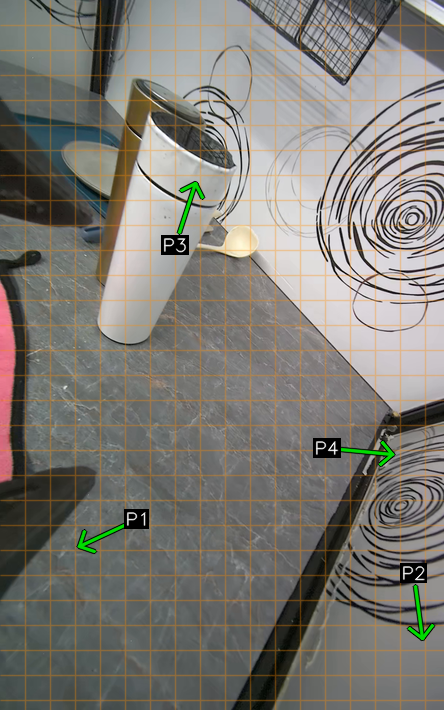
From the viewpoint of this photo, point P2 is 0.21m away.
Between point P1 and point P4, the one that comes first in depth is point P1.
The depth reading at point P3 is 0.17m.
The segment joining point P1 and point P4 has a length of 0.50m.
